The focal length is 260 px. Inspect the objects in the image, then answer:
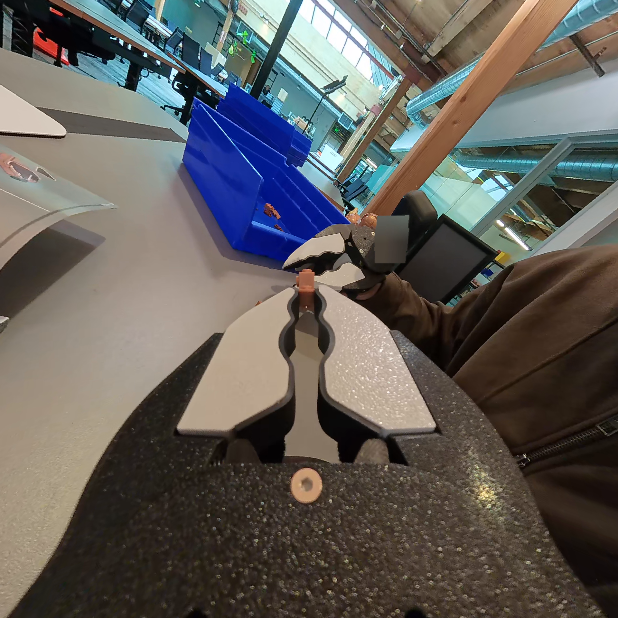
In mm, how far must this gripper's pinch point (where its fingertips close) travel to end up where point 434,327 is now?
387

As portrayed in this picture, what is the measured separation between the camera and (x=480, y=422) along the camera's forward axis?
6.5 centimetres

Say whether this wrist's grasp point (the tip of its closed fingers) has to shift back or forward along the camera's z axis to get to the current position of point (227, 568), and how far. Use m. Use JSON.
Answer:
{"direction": "back", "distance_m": 0.104}

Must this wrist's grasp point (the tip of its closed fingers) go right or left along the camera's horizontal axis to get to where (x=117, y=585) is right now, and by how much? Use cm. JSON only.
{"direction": "left", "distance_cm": 2.8}

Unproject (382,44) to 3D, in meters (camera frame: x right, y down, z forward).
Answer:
(1.320, -4.719, 4.633)

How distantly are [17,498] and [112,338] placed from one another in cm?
9.0

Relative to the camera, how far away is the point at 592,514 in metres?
0.198

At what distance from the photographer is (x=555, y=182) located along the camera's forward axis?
139.05 inches

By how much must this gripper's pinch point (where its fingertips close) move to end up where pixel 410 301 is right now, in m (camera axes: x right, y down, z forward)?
(0.173, -0.004, 0.295)

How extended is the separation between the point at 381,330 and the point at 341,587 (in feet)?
0.229

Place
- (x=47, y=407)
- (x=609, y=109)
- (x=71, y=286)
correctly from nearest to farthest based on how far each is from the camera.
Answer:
(x=47, y=407) → (x=71, y=286) → (x=609, y=109)

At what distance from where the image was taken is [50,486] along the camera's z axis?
4.38 inches

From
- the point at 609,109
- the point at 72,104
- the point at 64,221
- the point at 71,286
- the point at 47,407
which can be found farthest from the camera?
the point at 609,109

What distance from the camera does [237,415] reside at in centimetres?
6.7

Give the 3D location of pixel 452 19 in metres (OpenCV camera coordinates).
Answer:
(1.943, -3.911, 3.506)

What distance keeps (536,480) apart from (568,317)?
0.565 ft

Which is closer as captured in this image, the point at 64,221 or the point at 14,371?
the point at 14,371

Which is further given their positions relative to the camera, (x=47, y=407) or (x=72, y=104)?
(x=72, y=104)

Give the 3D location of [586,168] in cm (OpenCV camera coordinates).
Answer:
(302.2, -152.7, 281.9)

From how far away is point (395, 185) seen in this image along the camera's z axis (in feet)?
5.610

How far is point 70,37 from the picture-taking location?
1.745 metres

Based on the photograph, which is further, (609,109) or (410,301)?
(609,109)

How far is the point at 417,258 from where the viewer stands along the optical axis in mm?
1044

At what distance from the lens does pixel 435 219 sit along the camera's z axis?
28.1cm

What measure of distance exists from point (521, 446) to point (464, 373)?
9.7 cm

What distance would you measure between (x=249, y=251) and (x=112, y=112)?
1.235ft

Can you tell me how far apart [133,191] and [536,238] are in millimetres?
5350
